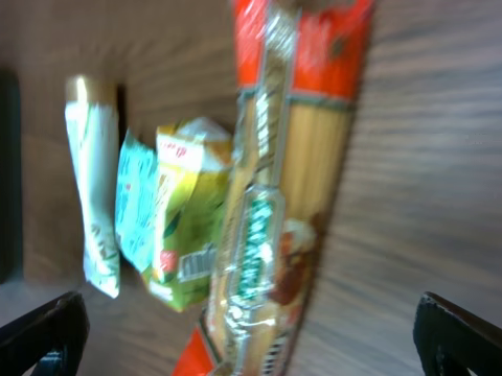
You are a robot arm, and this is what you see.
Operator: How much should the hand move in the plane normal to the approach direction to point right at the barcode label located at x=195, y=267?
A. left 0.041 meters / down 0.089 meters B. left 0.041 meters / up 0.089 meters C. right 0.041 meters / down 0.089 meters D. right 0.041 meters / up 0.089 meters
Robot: A.
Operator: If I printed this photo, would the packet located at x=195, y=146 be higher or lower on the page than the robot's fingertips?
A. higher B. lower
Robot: A.
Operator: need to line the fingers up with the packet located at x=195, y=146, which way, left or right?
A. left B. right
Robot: A.
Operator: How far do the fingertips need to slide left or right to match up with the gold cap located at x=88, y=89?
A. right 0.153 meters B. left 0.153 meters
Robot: B.
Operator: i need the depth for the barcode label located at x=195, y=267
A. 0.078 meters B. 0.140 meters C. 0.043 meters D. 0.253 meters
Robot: D.
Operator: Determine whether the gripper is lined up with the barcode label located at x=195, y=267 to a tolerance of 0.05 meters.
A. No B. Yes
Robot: A.
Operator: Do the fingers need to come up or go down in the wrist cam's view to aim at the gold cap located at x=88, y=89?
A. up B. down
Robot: A.
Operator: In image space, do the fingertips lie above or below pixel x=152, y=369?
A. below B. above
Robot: B.
